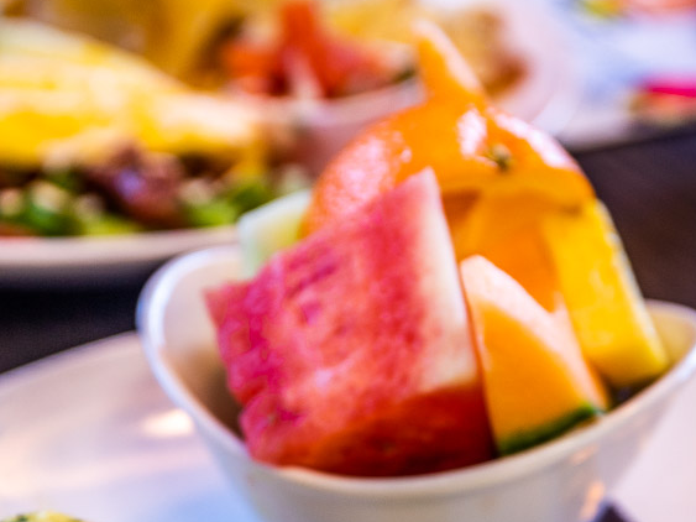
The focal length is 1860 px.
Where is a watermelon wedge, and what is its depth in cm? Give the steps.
Pixel: (359, 344)
Edges: (341, 471), (381, 194)
Apparent size = sqrt((381 - 341)^2 + (471 - 194)^2) = 280 px
True size ≈ 6.9 cm
Distance = focal length * true size / apparent size = 1860 * 6.9 / 280 = 45.8 cm
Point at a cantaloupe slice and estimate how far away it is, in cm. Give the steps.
Pixel: (527, 360)
Edges: (477, 255), (560, 432)
Apparent size = sqrt((560 - 477)^2 + (432 - 255)^2) = 195 px
True size ≈ 4.7 cm
Distance = focal length * true size / apparent size = 1860 * 4.7 / 195 = 44.8 cm
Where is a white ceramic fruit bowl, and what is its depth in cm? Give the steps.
Pixel: (402, 512)
Edges: (157, 377), (597, 507)
Apparent size = sqrt((597 - 157)^2 + (507 - 377)^2) = 459 px
True size ≈ 11.7 cm
Distance = focal length * true size / apparent size = 1860 * 11.7 / 459 = 47.4 cm
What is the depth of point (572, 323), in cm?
47.0
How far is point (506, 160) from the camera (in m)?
0.47
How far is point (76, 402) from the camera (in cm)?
57.2
